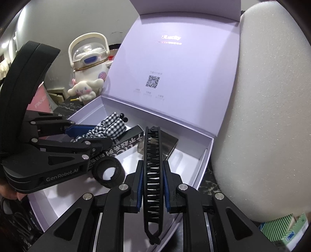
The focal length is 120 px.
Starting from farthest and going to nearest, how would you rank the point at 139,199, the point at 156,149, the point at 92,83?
1. the point at 92,83
2. the point at 156,149
3. the point at 139,199

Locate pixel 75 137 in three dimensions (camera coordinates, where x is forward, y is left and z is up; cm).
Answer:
(14.8, 11.3, -0.8)

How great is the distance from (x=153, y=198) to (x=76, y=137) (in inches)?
5.38

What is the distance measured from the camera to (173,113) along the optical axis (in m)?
0.159

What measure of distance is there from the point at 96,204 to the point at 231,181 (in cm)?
15.4

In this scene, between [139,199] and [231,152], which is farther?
[231,152]

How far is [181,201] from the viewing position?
0.221 ft

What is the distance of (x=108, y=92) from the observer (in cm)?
20.9

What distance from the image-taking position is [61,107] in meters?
0.316

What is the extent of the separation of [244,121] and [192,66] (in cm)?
10.0

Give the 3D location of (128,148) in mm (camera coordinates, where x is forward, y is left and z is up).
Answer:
(183, 39, -25)

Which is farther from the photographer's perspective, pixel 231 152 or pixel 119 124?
pixel 119 124

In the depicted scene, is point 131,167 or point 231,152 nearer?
point 231,152

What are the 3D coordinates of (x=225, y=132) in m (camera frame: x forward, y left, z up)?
(0.140, -0.098, 0.000)

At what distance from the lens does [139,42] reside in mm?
178

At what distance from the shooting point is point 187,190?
0.238ft

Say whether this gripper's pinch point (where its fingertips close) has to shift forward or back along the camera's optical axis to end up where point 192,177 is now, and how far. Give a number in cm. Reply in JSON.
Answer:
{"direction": "forward", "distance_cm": 2.0}

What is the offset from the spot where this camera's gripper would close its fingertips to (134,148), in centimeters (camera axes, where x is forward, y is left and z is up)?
(6.6, 3.3, 1.0)

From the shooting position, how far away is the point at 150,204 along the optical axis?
0.277 ft

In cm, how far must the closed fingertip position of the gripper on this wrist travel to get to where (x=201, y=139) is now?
7.1

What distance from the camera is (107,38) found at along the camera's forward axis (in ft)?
1.161

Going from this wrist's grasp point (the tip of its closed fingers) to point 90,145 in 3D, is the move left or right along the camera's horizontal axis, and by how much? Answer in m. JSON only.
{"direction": "left", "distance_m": 0.069}

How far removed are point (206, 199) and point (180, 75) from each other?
15.2 cm

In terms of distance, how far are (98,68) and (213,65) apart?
20.8 centimetres

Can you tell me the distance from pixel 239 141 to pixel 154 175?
0.345 ft

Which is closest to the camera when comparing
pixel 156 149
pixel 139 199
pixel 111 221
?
pixel 111 221

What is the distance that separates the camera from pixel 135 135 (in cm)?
18.2
